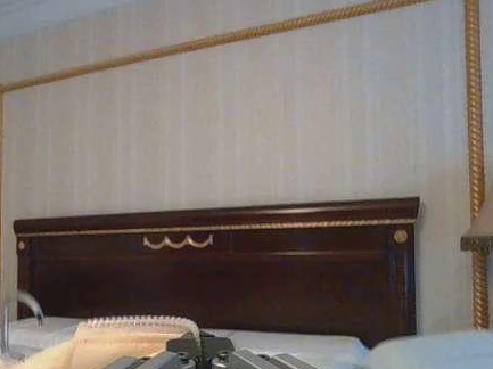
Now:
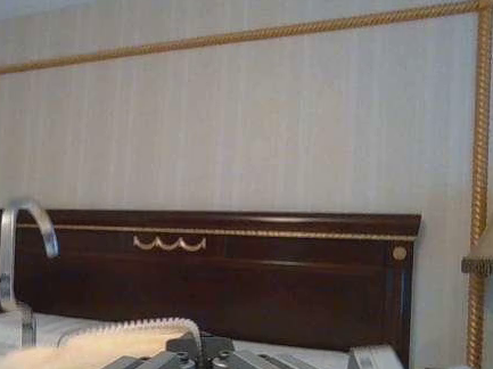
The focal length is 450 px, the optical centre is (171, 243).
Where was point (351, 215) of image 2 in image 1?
[350, 203]
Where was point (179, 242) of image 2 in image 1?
[187, 239]
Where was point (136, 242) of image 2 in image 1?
[145, 242]
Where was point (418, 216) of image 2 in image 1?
[417, 199]
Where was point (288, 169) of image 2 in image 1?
[287, 161]
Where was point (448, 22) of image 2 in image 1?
[434, 5]
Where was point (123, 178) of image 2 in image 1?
[130, 182]
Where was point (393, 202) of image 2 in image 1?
[391, 186]
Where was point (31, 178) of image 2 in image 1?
[43, 188]
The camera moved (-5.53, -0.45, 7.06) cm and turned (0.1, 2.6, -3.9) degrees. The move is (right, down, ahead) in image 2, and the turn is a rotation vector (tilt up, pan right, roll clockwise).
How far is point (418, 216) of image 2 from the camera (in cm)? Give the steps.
Same point in image 1: (417, 199)
Lens distortion: small
With the camera's turn undone = (417, 199) rotated by (-0.1, -2.6, 3.9) degrees = (393, 217)
Shift in x = 393 - 418 = -25 px
Pixels from centre = 393 - 171 = 222 px
Depth = (focal length * move right - pixels from centre * move ahead) / shift = (450 * (-5.53) - 222 * 7.06) / (-25) = (-2488.5 - 1567.32) / (-25) = -4055.82 / (-25) = 162.2 cm
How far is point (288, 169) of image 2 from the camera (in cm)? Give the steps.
Same point in image 1: (287, 161)
Lens distortion: small
With the camera's turn undone = (287, 161) rotated by (-0.1, -2.6, 3.9) degrees = (271, 170)
Shift in x = 271 - 288 = -17 px
Pixels from centre = 271 - 171 = 100 px
Depth = (focal length * move right - pixels from centre * move ahead) / shift = (450 * (-5.53) - 100 * 7.06) / (-17) = (-2488.5 - 706) / (-17) = -3194.5 / (-17) = 187.9 cm
